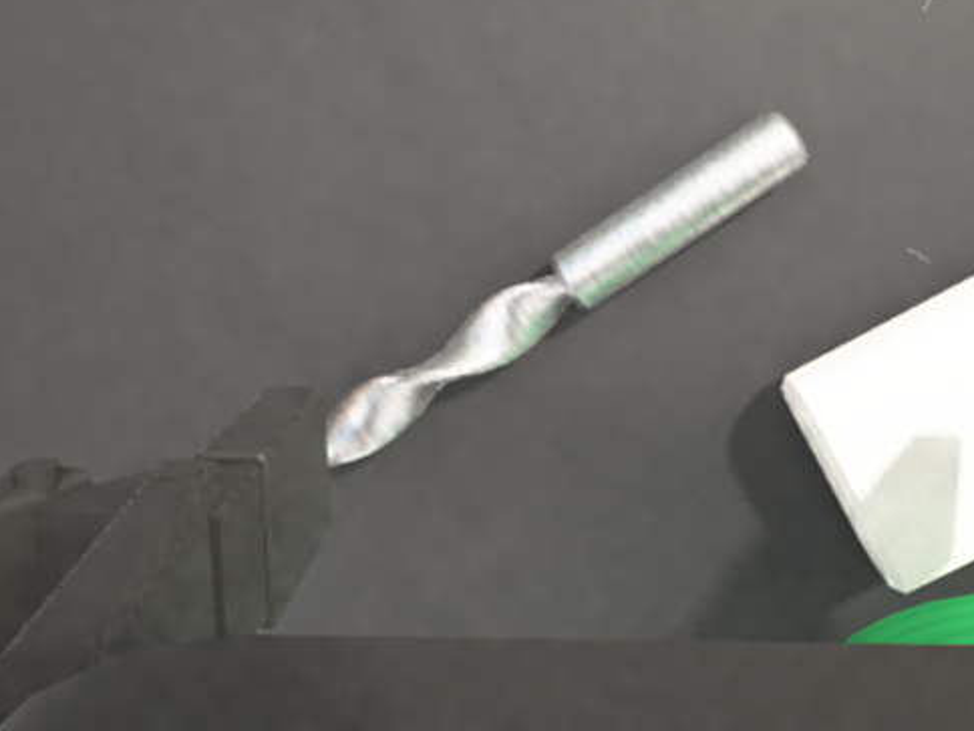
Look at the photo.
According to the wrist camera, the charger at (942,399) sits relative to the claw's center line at 0.6cm up.
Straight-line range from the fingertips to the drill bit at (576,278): 3.0cm.
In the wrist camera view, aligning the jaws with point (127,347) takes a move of 8.7cm left and 1.0cm up.
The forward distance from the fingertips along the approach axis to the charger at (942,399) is 1.1cm.
